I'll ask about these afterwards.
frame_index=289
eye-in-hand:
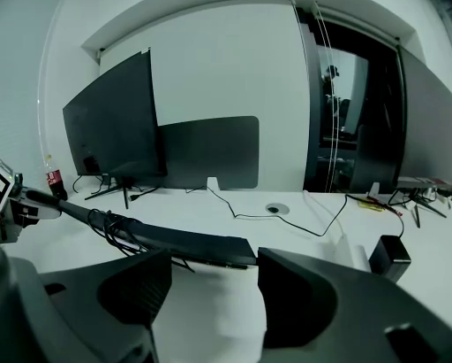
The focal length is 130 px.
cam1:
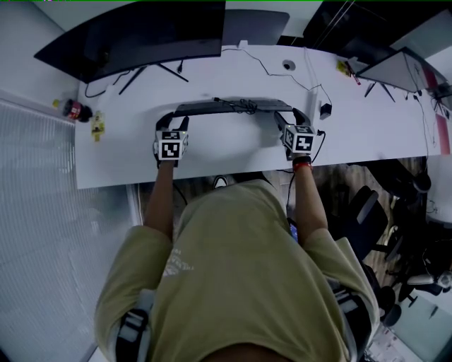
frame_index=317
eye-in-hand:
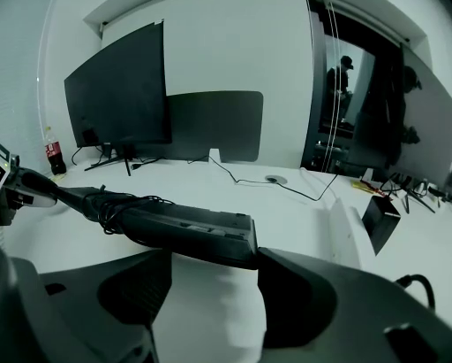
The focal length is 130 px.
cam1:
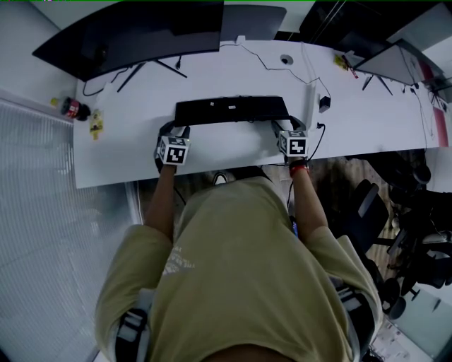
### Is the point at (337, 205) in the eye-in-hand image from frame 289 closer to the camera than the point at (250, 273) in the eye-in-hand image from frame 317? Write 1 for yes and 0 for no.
0

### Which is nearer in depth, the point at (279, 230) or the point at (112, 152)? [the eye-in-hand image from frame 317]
the point at (279, 230)

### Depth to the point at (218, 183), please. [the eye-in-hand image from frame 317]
~35.7 cm

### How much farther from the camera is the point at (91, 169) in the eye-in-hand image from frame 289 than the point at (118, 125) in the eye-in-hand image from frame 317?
6.2 cm

